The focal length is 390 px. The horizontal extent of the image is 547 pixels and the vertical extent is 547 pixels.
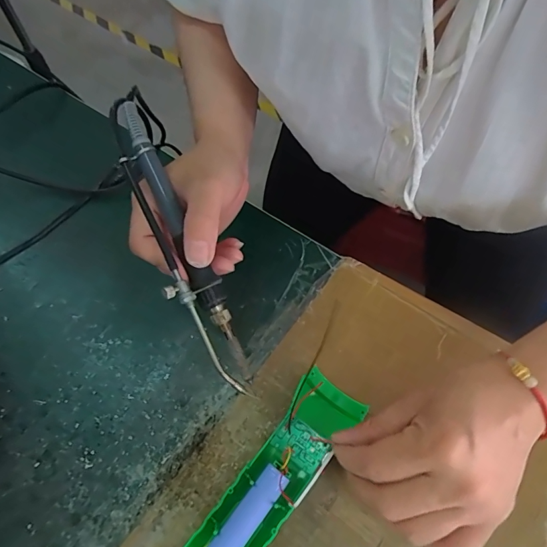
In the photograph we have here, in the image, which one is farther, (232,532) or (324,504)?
(324,504)

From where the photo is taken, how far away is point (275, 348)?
0.327m

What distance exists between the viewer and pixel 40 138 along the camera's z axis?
0.459 metres

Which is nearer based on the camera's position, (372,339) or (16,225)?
(372,339)

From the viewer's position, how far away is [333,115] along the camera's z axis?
265mm

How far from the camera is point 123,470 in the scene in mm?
280

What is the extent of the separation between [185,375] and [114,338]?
0.070 m

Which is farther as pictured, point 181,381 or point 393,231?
point 393,231

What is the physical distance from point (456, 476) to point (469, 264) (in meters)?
0.575

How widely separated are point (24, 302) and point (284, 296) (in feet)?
0.745

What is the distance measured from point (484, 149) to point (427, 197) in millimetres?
59

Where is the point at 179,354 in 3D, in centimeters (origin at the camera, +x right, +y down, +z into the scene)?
(-7.9, 6.9, 32.9)

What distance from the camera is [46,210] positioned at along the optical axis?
38.8 centimetres

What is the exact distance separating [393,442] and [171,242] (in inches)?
6.96

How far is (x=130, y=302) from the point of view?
353 millimetres

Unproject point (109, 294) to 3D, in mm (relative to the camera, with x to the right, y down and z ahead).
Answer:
(-149, 20, 354)

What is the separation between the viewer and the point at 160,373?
32.0 centimetres

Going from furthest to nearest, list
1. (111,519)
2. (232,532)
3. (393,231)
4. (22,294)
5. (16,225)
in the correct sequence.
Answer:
1. (393,231)
2. (16,225)
3. (22,294)
4. (111,519)
5. (232,532)

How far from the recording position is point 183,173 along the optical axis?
0.265 meters

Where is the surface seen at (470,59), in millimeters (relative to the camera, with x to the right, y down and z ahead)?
(94, -101, 192)

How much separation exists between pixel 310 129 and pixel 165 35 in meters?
1.455

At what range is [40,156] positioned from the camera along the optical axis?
1.499 ft

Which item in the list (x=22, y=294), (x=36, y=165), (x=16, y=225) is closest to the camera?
(x=22, y=294)
